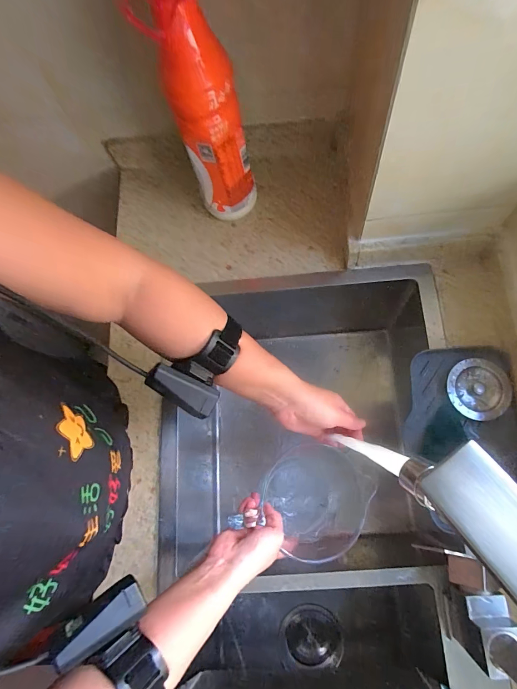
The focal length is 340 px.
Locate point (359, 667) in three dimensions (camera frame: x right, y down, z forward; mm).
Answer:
(166, 535, 480)

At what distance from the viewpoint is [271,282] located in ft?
1.79

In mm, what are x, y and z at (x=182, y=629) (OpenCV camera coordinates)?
(-67, 255, 278)

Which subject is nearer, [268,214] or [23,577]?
[23,577]

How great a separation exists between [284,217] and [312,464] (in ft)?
1.34

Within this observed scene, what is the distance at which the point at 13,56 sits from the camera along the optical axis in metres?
0.57

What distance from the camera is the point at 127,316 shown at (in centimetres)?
31.7

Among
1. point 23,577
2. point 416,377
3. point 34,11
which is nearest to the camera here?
point 23,577

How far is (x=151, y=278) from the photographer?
1.017 ft

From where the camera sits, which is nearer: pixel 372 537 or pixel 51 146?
pixel 372 537

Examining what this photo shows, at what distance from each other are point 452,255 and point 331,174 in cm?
25.4

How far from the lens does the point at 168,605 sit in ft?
0.97

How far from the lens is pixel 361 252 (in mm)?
497

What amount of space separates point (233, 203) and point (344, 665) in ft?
2.53

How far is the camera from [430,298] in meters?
0.51

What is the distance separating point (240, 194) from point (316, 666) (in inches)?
30.48

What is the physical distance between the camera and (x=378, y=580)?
1.237 ft

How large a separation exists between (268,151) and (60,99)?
1.082ft

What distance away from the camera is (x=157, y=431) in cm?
48.8

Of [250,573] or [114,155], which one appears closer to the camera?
[250,573]

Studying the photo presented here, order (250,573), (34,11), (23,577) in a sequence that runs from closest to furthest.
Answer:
(23,577) < (250,573) < (34,11)

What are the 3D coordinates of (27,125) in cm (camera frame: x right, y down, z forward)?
(-37.3, -34.9, 64.1)

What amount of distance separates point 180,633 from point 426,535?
0.44 meters
